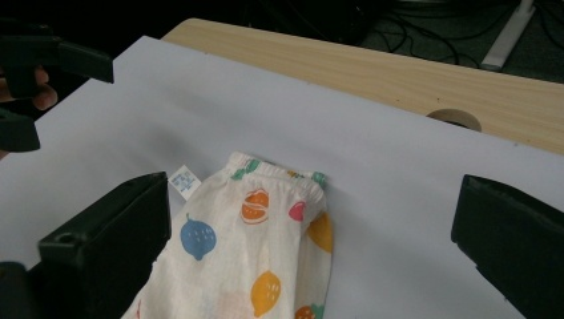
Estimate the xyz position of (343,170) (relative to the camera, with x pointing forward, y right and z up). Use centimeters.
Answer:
(24.9, 5.4, -1.0)

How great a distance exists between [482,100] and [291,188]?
0.21 meters

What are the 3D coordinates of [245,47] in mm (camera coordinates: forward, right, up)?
(464, -58, 181)

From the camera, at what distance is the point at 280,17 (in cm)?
138.1

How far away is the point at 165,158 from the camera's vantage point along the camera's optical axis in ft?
1.07

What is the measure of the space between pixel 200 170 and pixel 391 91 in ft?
0.73

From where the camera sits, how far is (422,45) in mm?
1288

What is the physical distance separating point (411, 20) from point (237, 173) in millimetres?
1519

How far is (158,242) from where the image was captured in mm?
78

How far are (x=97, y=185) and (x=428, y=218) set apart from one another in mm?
346

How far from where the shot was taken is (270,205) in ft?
0.66

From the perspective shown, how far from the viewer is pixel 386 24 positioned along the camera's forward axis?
1450 millimetres

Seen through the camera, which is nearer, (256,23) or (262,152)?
(262,152)

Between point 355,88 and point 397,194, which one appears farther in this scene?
point 355,88

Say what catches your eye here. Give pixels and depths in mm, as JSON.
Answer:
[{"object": "garment", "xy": [258, 259], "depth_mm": 201}]

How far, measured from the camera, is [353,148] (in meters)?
0.26

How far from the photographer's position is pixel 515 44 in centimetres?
113.0

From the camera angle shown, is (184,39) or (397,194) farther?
(184,39)
